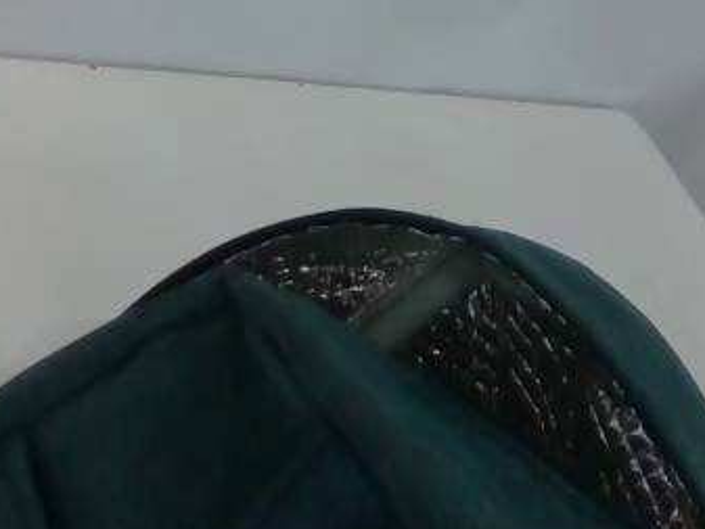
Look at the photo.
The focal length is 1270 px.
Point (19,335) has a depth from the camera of 16 inches.
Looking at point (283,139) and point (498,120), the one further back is point (498,120).
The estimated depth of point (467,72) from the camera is 27 inches.
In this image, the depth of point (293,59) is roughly 23 inches.
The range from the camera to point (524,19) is 26 inches.
